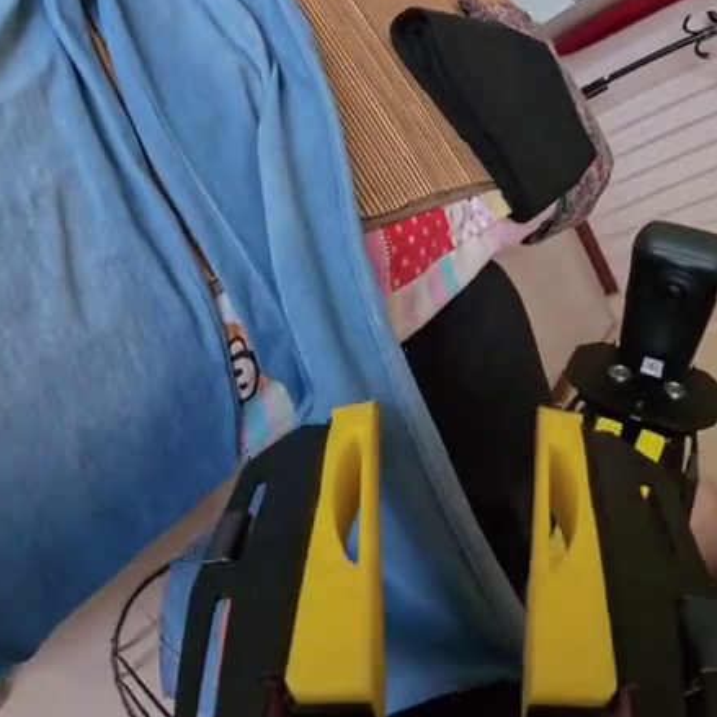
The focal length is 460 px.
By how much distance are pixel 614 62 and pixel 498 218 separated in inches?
85.44

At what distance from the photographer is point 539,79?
69.1 centimetres

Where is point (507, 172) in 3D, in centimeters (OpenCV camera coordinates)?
(19.5, -26.5, 59.6)

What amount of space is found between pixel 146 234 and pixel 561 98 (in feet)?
2.521

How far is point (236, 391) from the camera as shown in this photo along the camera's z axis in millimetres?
321

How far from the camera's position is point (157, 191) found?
0.287 metres

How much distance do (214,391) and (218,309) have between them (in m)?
0.054

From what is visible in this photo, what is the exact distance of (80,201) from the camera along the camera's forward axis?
0.257 m

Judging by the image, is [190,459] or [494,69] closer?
[190,459]

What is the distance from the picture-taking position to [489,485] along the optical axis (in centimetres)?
42.1

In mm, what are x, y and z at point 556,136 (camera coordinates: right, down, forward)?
(310, -383, 682)

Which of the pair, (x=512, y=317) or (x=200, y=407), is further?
(x=512, y=317)

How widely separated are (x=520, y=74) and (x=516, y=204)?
9.94 inches

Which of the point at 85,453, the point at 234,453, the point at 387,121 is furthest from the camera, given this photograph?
the point at 387,121

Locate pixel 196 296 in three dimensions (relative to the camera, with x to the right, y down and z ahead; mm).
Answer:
(-104, -41, 292)

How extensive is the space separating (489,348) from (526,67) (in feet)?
1.768

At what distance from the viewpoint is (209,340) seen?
29.8 cm

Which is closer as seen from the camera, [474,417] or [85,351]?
[85,351]

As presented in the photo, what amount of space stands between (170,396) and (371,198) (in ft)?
0.885

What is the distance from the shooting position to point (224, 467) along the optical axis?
13.15 inches

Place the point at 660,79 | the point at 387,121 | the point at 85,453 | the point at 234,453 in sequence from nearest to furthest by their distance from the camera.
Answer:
1. the point at 85,453
2. the point at 234,453
3. the point at 387,121
4. the point at 660,79

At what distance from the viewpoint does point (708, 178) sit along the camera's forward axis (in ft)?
6.344

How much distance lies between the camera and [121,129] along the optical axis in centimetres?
28.2
